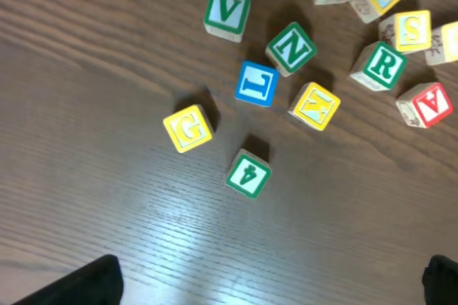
If this photo were mirrored top-to-bottom, would the red-faced cube located at (425, 104) appear on the left or right of the yellow cube located at (186, 124)? right
From the camera's view, is it untrue that the yellow cube located at (186, 124) is not to the right of the red-faced cube located at (425, 104)? no
